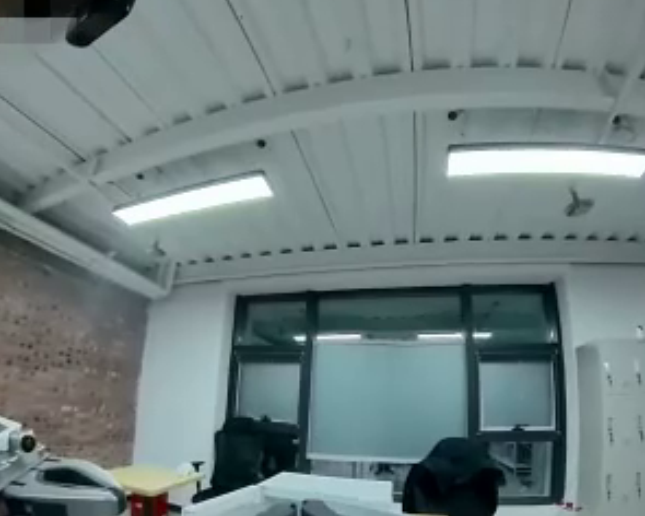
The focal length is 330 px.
Q: Camera-to-pixel [394, 475] range?
A: around 9.3 ft
Q: whats closer to the camera pixel [565, 501] or pixel [27, 136]
A: pixel [27, 136]
Q: does the camera sit more than 3.8 ft from pixel [162, 180]
A: yes
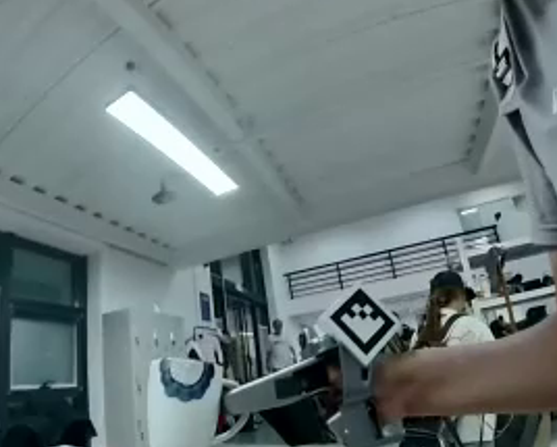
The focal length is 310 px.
Q: Camera-to-pixel [393, 285] range?
A: around 16.2 ft
Q: whats closer to the camera pixel [433, 360] or pixel [227, 296]
A: pixel [433, 360]
Q: does the camera sit more than 7 ft from pixel [302, 306]
A: yes
